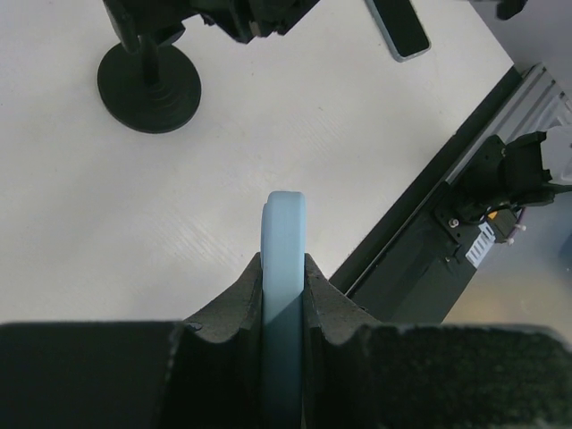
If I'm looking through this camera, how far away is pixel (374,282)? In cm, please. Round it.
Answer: About 47 cm from the camera.
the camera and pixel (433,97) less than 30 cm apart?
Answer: no
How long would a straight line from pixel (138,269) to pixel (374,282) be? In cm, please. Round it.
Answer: Approximately 29 cm.
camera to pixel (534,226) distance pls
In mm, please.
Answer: It's 587 mm away.
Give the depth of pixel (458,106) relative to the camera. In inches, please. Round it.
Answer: 22 in from the camera.
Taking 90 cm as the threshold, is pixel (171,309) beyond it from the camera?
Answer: no
